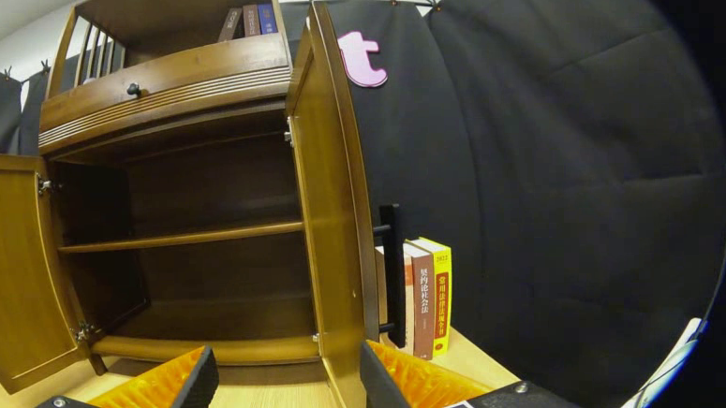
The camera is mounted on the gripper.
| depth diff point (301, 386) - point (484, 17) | -34.6 centimetres |
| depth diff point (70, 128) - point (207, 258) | -42.4 centimetres |
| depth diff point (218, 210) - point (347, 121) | 58.1 centimetres |
